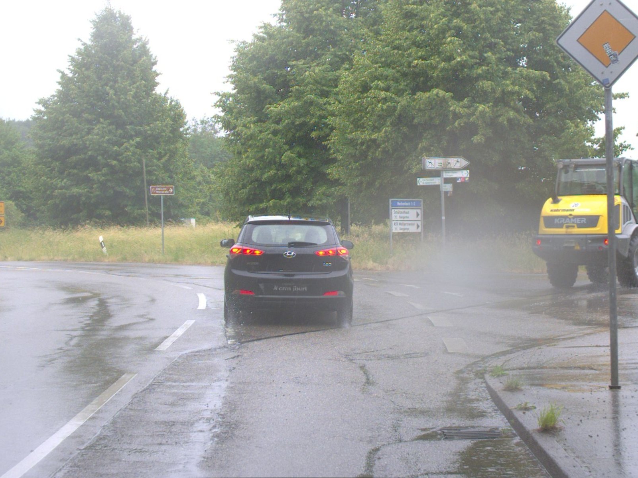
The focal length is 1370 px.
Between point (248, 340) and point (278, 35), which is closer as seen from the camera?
point (248, 340)

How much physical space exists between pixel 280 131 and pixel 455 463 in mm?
40259

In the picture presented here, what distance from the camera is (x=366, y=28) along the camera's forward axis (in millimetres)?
49842

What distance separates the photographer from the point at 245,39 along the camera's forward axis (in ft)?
170

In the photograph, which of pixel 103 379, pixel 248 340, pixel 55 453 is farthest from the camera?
pixel 248 340

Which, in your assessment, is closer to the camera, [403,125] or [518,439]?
[518,439]

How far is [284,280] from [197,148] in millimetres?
54011

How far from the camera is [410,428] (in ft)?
32.8

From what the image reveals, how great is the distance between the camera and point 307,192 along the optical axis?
49409 mm

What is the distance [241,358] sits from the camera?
14.3 metres

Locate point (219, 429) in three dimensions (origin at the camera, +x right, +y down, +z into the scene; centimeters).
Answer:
(-73, 139, 1002)

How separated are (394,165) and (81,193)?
1052 inches

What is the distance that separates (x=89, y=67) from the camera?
220 ft

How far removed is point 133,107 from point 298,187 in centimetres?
2006

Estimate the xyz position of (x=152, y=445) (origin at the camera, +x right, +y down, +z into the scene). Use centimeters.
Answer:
(-114, 140, 933)

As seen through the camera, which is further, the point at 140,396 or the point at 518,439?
the point at 140,396

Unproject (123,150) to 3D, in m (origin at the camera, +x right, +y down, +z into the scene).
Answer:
(-9.38, -4.25, 65.58)

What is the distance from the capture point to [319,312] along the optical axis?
17.3 m

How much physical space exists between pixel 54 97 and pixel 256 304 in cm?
5319

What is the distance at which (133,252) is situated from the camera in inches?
1950

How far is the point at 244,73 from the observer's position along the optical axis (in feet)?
165

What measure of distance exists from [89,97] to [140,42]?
4142 millimetres

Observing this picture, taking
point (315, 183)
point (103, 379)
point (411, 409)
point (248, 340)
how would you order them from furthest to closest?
point (315, 183) > point (248, 340) > point (103, 379) > point (411, 409)
